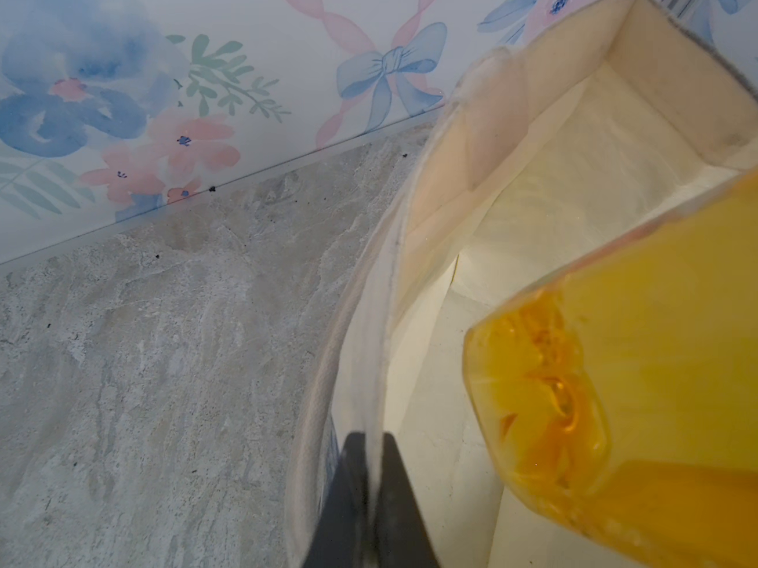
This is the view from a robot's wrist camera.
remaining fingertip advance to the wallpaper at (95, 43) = 25.8cm.
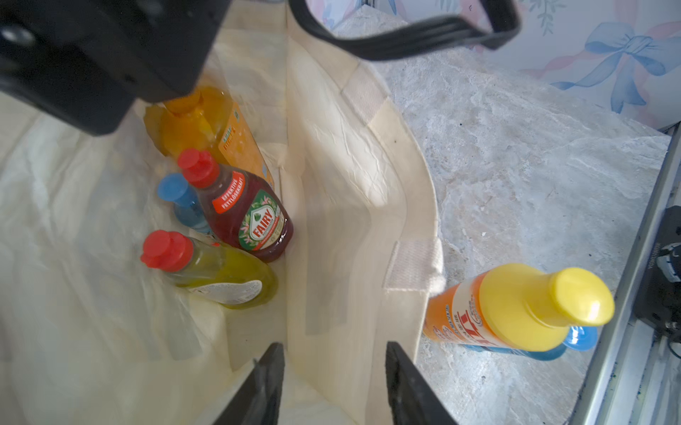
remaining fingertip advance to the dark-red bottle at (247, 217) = 17.9cm.
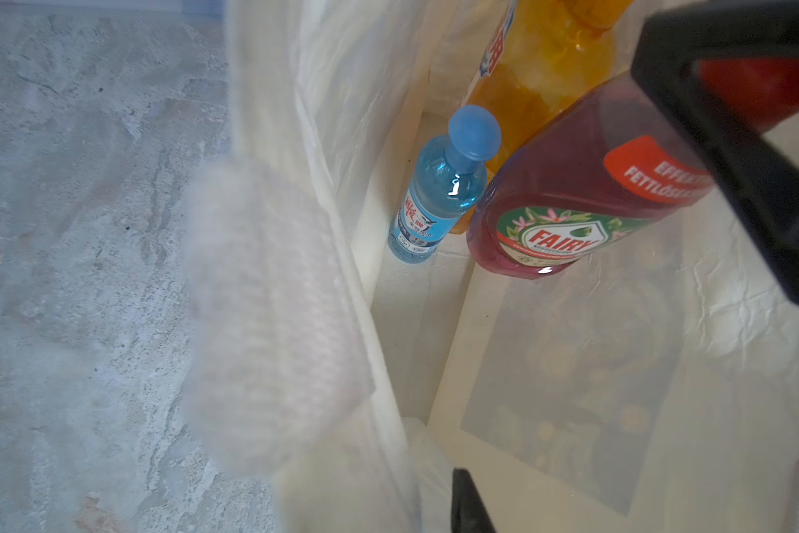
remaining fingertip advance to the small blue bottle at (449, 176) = 14.7cm.
